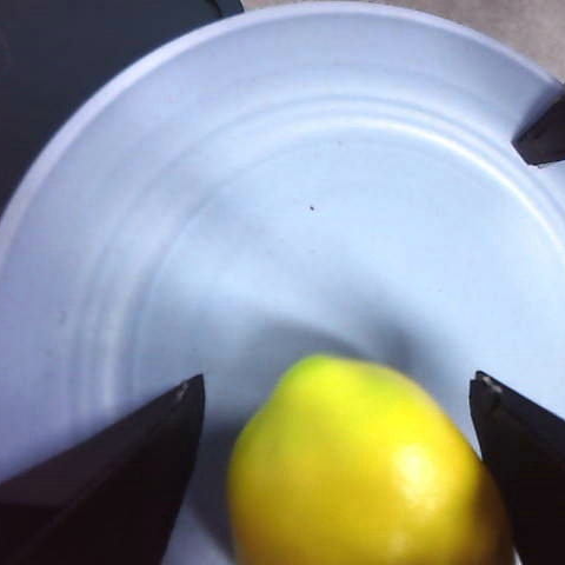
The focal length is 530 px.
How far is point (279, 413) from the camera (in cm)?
11.1
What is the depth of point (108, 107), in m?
0.125
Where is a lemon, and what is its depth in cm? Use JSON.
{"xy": [365, 470], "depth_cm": 9.5}
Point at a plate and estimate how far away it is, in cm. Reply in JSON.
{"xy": [343, 178], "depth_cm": 16.9}
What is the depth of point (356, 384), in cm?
11.1
